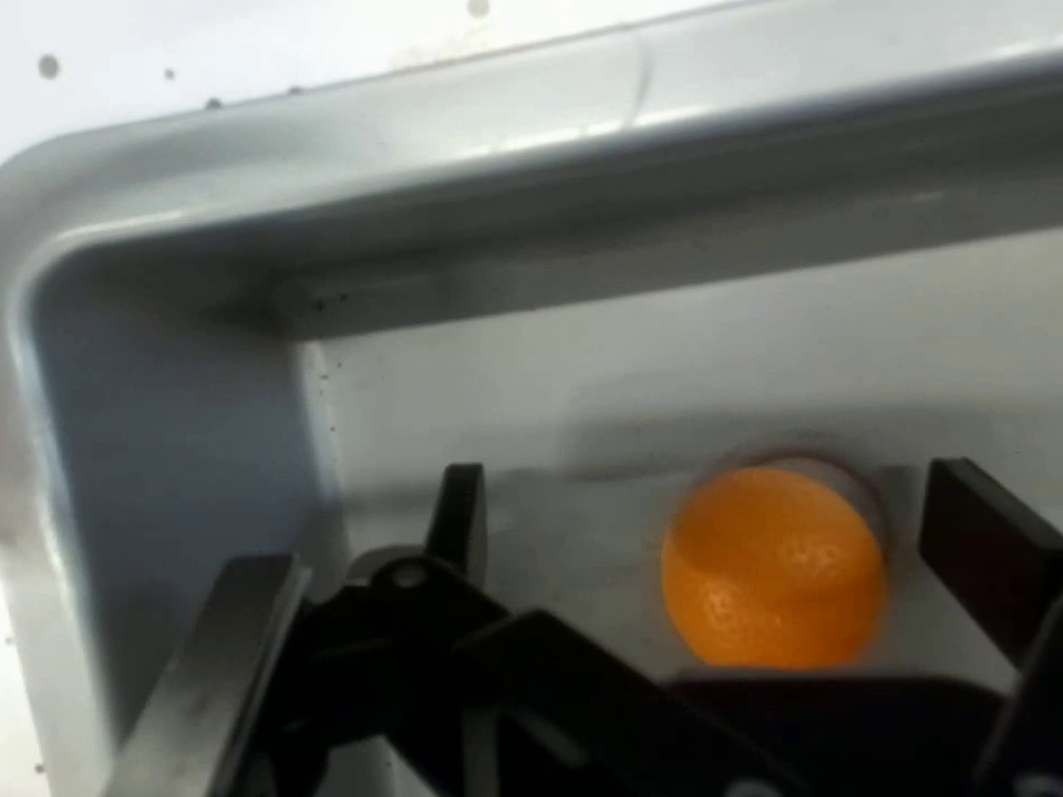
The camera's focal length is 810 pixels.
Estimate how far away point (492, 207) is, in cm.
12.5
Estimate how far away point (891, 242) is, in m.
0.163
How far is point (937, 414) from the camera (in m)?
0.168
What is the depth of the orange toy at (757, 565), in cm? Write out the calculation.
True size ≈ 4.2 cm
Edge pixels: (660, 561), (887, 572)
Size in pixels = √((887 − 660)² + (572 − 561)²) = 227 px
Distance = focal length × true size ÷ size in pixels = 810 × 4.2 ÷ 227 = 15.0 cm
